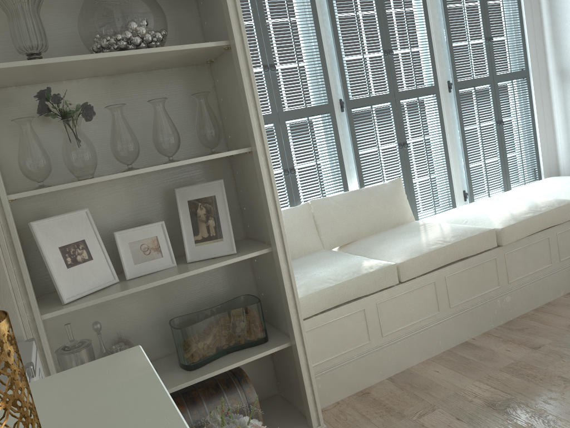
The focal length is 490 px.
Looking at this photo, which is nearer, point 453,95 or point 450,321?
point 450,321

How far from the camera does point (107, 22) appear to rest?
67.1 inches

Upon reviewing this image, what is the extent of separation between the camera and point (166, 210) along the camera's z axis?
6.99 feet

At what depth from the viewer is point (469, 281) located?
118 inches

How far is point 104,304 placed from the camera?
2.04m

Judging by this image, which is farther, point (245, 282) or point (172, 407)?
point (245, 282)

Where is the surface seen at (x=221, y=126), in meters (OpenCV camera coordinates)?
(-0.29, -0.39, 2.22)

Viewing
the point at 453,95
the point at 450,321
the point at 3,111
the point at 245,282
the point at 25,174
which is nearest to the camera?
the point at 25,174

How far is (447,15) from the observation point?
3.78m

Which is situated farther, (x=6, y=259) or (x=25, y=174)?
(x=25, y=174)

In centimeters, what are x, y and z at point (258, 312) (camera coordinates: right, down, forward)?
(-11, 41, 206)

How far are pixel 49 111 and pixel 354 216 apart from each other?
2.06m

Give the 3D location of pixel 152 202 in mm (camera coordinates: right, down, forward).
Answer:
(-563, -51, 2103)

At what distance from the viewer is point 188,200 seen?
6.63ft

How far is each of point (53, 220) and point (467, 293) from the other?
7.65 feet

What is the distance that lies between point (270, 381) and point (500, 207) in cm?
209

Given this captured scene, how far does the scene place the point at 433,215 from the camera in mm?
3701

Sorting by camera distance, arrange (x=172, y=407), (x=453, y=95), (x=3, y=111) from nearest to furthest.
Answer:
(x=172, y=407)
(x=3, y=111)
(x=453, y=95)

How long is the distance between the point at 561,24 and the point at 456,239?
2.43m

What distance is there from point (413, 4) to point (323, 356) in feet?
8.90

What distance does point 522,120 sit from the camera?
14.1 feet

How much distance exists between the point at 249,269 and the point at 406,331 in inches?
41.9

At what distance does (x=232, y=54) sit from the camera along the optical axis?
187 cm
